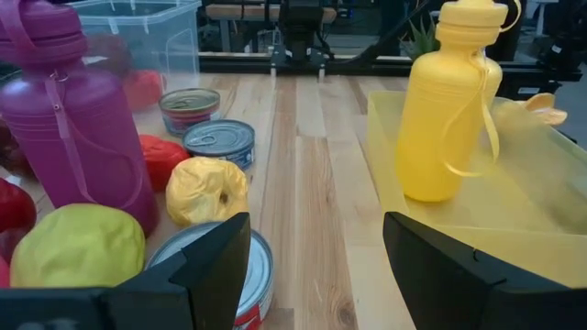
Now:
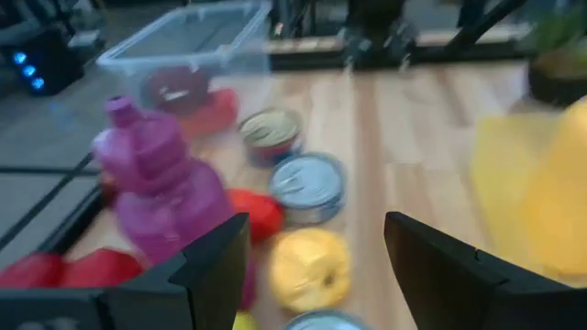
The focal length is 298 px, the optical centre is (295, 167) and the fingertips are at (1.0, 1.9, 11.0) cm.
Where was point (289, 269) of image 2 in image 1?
[183, 181]
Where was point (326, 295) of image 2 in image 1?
[220, 211]
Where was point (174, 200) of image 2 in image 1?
[67, 82]
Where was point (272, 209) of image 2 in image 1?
[181, 153]
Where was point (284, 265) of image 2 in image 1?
[179, 178]
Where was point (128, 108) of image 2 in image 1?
out of view
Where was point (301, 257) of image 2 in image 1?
[197, 170]
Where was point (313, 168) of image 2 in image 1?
[227, 129]
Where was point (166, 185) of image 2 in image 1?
[60, 62]
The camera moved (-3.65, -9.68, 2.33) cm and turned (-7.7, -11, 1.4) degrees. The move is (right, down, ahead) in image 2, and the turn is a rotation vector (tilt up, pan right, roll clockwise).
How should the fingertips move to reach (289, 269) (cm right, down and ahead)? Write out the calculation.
Same point in image 1: (183, 181)
Lens distortion: small
Corrected for the turn = (183, 181) rotated by (7.7, 11, -1.4) degrees = (244, 143)
Disparity in y = 143 - 269 = -126 px
Pixels from centre = 143 - 167 = -24 px
Depth = (focal length · move down - pixels from centre · move ahead) / disparity = (298 · (-9.68) - (-24) · 2.33) / (-126) = (-2884.64 - (-55.92)) / (-126) = -2828.72 / (-126) = 22.5 cm
Right of the camera = (x - centre x) · depth / focal length = (289 - 295) · 22.5 / 298 = -0.5 cm
Down from the camera = (y - centre y) · depth / focal length = (269 - 167) · 22.5 / 298 = 7.7 cm
From the fingertips = (right, down, depth) - fingertips = (-0.5, 7.7, 22.5) - (1.0, 1.9, 11.0) = (-1.5, 5.8, 11.5) cm
Between the fingers? no
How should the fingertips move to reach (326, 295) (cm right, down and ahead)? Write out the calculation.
Same point in image 1: (220, 211)
Lens distortion: small
Corrected for the turn = (220, 211) rotated by (7.7, 11, -1.4) degrees = (280, 171)
Disparity in y = 171 - 295 = -124 px
Pixels from centre = 171 - 167 = 4 px
Depth = (focal length · move down - pixels from centre · move ahead) / disparity = (298 · (-9.68) - 4 · 2.33) / (-124) = (-2884.64 - 9.32) / (-124) = -2893.96 / (-124) = 23.3 cm
Right of the camera = (x - centre x) · depth / focal length = (326 - 295) · 23.3 / 298 = 2.4 cm
Down from the camera = (y - centre y) · depth / focal length = (295 - 167) · 23.3 / 298 = 10.0 cm
From the fingertips = (right, down, depth) - fingertips = (2.4, 10.0, 23.3) - (1.0, 1.9, 11.0) = (1.4, 8.1, 12.3) cm
Between the fingers? no
